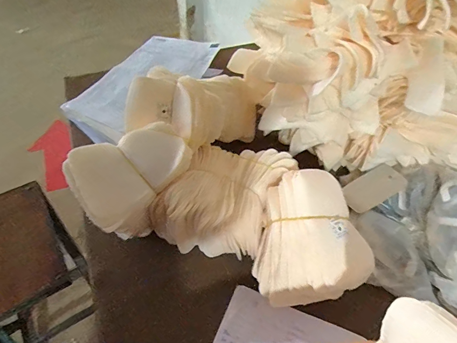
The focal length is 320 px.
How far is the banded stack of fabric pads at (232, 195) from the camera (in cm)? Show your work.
Edge pixels: (152, 227), (296, 161)
Physical span ≈ 22.2 cm
Span in pixels = √((296 − 152)² + (227 − 161)²) = 158 px
Distance = focal length × physical span / span in pixels = 320 × 22.2 / 158 = 45.0 cm
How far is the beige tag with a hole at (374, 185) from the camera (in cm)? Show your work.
Edge pixels: (347, 205), (400, 173)
Physical span ≈ 9.4 cm
Span in pixels = √((400 − 347)² + (205 − 173)²) = 62 px
Distance = focal length × physical span / span in pixels = 320 × 9.4 / 62 = 48.5 cm
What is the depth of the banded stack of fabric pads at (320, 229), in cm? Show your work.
Edge pixels: (312, 169), (312, 303)
Physical span ≈ 17.1 cm
Span in pixels = 303 − 169 = 134 px
Distance = focal length × physical span / span in pixels = 320 × 17.1 / 134 = 40.8 cm
